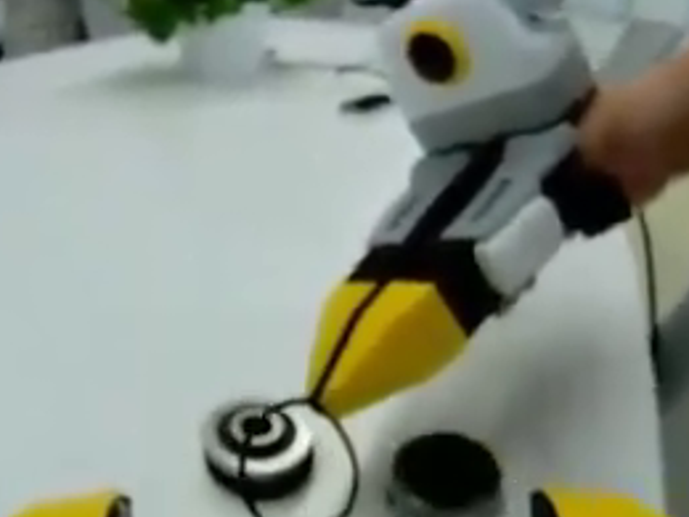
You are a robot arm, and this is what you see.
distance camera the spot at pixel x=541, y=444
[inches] about 9.2 in
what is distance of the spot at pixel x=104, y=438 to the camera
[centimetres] about 21.3 cm
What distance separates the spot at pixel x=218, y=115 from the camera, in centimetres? about 66.3 cm
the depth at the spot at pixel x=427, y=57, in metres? about 0.212 m
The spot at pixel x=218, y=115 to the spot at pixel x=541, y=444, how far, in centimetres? about 55.8 cm
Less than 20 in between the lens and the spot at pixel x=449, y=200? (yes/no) yes
